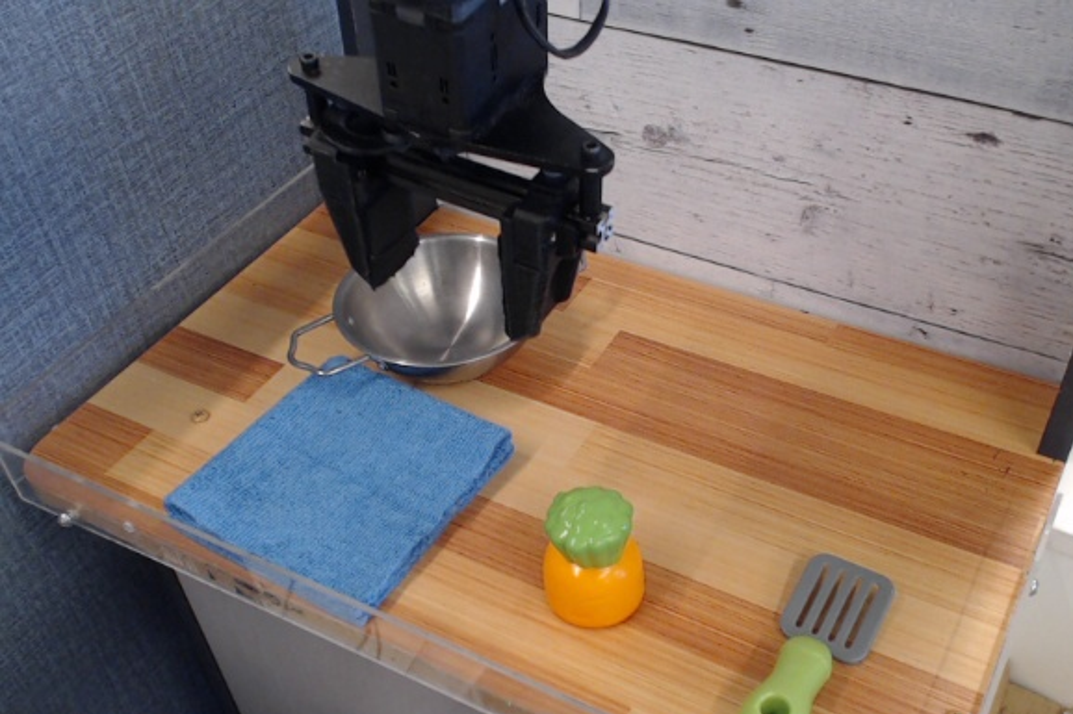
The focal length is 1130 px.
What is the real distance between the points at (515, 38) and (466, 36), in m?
0.026
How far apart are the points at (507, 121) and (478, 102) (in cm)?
1.3
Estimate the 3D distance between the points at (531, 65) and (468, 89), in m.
0.034
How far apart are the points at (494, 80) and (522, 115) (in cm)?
1.3
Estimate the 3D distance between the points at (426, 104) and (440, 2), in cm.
3.5
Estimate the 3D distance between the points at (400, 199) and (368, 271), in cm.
2.5
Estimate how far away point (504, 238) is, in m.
0.315
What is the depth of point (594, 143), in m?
0.303
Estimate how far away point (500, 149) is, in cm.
30.1
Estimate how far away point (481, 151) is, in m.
0.302
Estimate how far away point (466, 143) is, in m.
0.302
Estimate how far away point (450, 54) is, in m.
0.284
